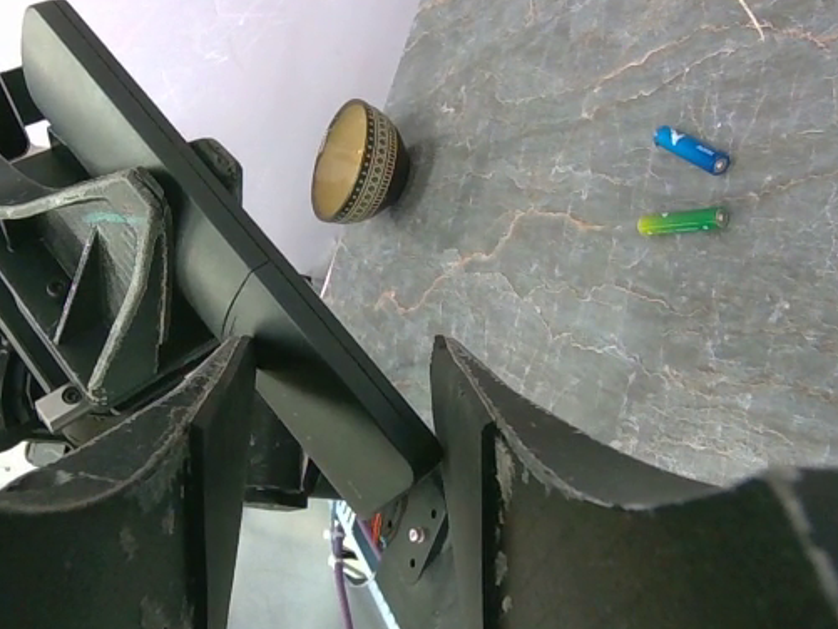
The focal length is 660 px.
**Question:** Could you work out how far sideways the hand needs to shift to line up with the blue battery, in mm? A rough figure will do.
**Answer:** 162 mm right

**Question:** would 300 mm of forward travel leave the gripper short of the blue battery
Yes or no?
**Answer:** No

